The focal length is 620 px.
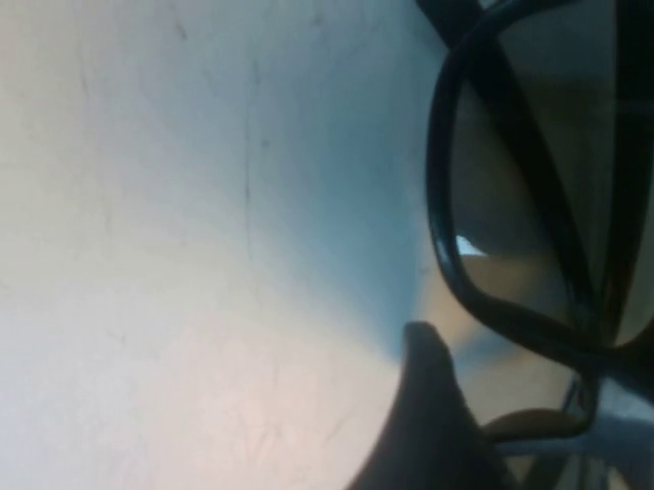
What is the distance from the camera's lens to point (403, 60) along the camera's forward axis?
11.3cm

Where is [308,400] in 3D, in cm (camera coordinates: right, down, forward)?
(-0.4, 3.1, 13.6)

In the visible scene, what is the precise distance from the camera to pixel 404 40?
0.366 feet

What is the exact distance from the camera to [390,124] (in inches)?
4.60

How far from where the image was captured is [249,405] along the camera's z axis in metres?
0.135

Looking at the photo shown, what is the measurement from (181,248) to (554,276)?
0.244 ft

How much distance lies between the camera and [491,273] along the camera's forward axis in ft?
0.409

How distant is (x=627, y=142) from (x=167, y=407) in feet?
0.349

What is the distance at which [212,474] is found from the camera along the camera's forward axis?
0.458 ft

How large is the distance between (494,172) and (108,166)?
0.073 m

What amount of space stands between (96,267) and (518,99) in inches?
3.39

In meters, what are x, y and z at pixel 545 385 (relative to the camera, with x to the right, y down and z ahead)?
(0.048, 0.028, 0.136)

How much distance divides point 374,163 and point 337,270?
0.076ft

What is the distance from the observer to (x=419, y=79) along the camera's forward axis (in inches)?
4.48

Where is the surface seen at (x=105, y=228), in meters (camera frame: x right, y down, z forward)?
(-0.042, -0.006, 0.120)

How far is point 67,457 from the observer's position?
0.134 meters

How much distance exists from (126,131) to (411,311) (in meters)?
0.067

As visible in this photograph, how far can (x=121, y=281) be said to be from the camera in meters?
0.123
